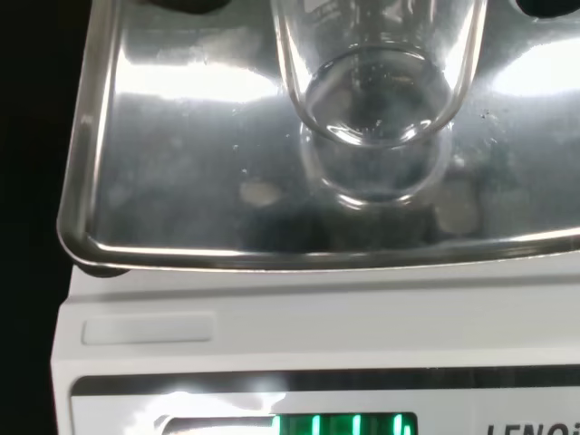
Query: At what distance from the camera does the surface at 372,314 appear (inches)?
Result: 6.4 inches
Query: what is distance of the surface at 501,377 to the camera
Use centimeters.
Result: 15.4 centimeters
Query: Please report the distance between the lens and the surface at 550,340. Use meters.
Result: 0.153 meters
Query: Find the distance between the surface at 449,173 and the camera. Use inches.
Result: 6.2 inches
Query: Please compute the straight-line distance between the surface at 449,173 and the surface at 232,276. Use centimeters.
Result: 7.2 centimeters
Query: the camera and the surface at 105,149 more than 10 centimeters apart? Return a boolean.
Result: True
